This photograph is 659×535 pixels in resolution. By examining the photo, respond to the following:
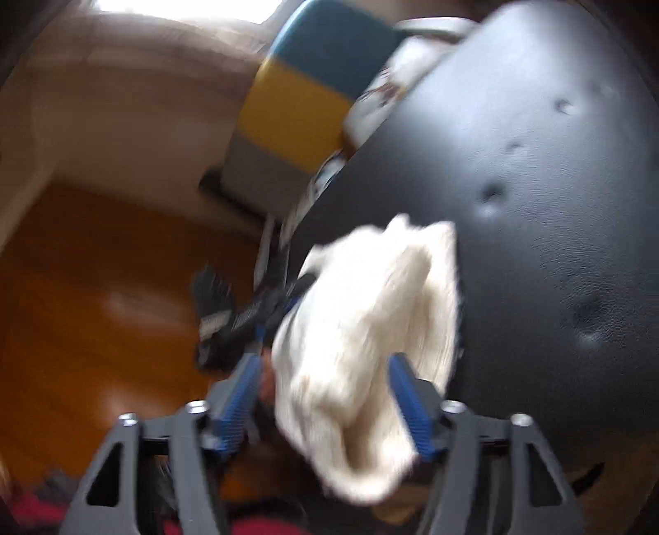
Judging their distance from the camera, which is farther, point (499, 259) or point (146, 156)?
point (146, 156)

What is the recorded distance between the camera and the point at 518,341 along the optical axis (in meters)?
0.135

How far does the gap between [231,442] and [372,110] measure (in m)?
0.862

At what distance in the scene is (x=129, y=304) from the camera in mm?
1179

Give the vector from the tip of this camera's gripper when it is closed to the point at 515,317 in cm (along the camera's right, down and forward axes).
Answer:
(13.6, -1.4, 1.4)

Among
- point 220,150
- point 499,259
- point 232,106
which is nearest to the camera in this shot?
point 499,259

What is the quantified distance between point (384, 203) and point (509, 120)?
0.700 ft

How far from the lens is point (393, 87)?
565 mm

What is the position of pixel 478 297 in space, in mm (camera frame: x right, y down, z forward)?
(125, 9, 179)

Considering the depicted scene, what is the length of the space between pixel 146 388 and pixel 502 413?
1.511m

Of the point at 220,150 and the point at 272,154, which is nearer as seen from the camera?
the point at 272,154

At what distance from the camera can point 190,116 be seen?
3.292 ft

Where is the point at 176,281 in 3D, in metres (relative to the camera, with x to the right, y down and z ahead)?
(-0.937, -0.028, 1.415)

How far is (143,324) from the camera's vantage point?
1.188 m

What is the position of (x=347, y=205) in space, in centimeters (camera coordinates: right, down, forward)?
(4.4, -15.1, 45.6)

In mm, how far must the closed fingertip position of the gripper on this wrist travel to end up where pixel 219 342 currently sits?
190

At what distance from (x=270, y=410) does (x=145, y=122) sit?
5.226 feet

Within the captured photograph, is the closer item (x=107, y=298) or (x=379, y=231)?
(x=379, y=231)

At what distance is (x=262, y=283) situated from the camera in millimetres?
900

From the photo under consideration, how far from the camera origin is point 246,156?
3.510ft

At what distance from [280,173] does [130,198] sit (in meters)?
1.245

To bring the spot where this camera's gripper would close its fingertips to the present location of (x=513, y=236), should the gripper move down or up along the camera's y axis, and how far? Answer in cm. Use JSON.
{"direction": "up", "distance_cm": 7.6}

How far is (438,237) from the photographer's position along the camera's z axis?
227 mm

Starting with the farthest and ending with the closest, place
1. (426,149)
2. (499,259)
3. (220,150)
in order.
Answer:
(220,150) > (426,149) > (499,259)

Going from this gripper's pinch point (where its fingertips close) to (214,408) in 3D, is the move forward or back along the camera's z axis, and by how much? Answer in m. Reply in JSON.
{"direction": "back", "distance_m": 0.059}

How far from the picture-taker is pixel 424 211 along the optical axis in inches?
10.44

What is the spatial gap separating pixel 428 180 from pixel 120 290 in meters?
1.638
